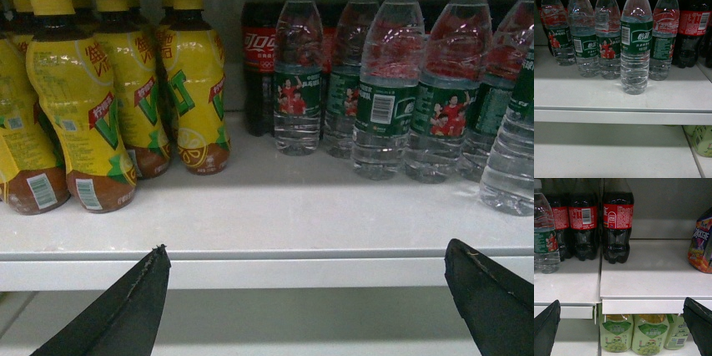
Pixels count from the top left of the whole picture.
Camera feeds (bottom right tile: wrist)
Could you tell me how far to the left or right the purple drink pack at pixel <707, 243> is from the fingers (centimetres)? 23.3 centimetres to the right, roughly.
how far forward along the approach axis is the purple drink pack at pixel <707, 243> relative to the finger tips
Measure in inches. Close to 10.7 inches.
